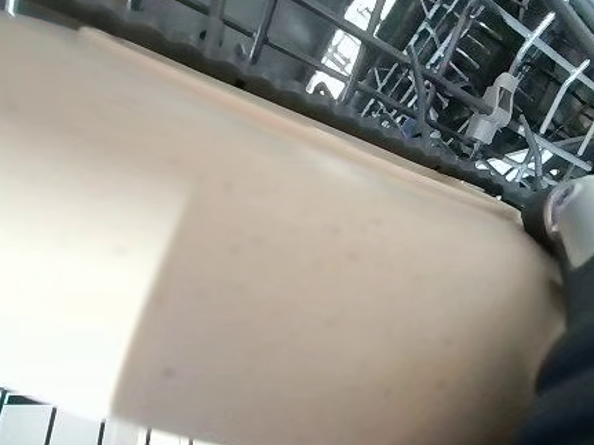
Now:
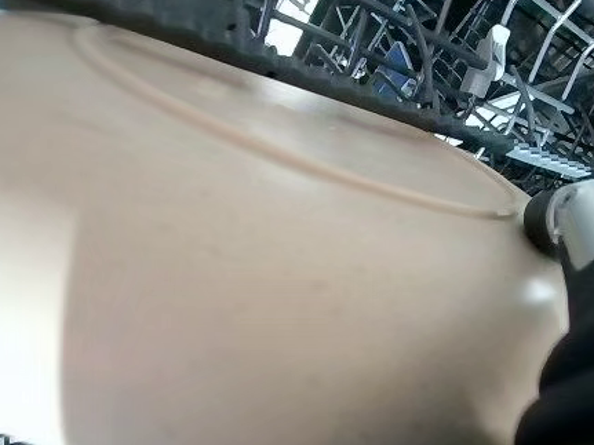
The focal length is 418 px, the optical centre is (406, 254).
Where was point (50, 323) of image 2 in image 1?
out of view
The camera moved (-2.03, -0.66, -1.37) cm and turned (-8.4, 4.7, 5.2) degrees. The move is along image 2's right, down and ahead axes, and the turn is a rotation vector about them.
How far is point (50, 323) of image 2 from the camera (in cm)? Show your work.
In image 1: out of view, so can't triangulate
Depth ≈ 5.8 cm
